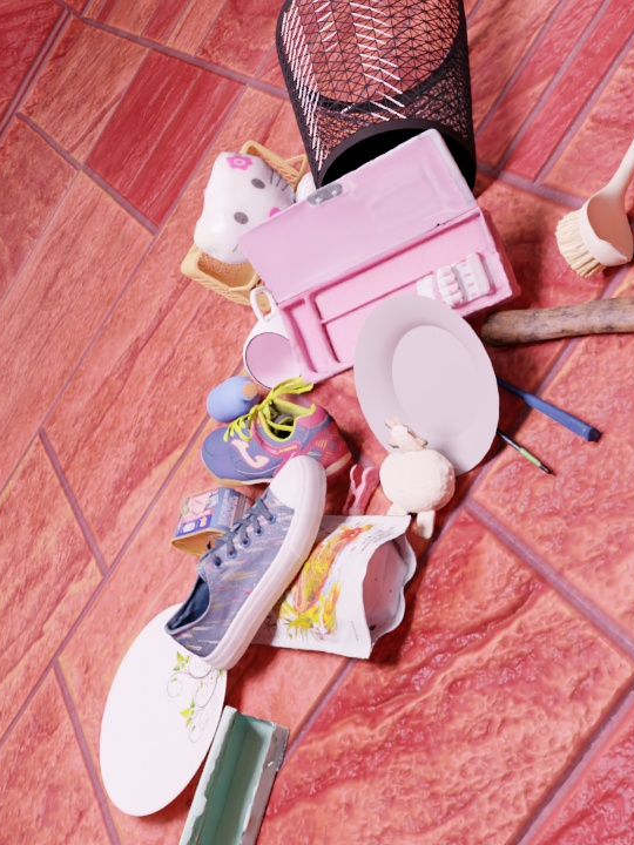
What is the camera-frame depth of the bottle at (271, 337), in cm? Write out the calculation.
Edges: (250, 291), (282, 382)
Actual span across the view ≈ 11.5 cm
Span in pixels = sqrt((282 - 250)^2 + (382 - 291)^2) = 96 px
Focal length ≈ 1080 px
Depth = focal length * actual span / span in pixels = 1080 * 11.5 / 96 = 129.4 cm
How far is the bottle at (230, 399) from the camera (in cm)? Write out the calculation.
Edges: (208, 415), (258, 384)
Actual span across the view ≈ 6.9 cm
Span in pixels = sqrt((258 - 208)^2 + (415 - 384)^2) = 59 px
Depth = focal length * actual span / span in pixels = 1080 * 6.9 / 59 = 126.3 cm
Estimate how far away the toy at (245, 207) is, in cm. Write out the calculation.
Edges: (304, 155), (210, 258)
Actual span across the view ≈ 16.0 cm
Span in pixels = sqrt((304 - 210)^2 + (258 - 155)^2) = 139 px
Depth = focal length * actual span / span in pixels = 1080 * 16.0 / 139 = 124.3 cm
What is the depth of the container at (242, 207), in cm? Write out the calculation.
Edges: (268, 148), (206, 288)
Actual span across the view ≈ 19.3 cm
Span in pixels = sqrt((268 - 206)^2 + (288 - 148)^2) = 153 px
Depth = focal length * actual span / span in pixels = 1080 * 19.3 / 153 = 136.2 cm
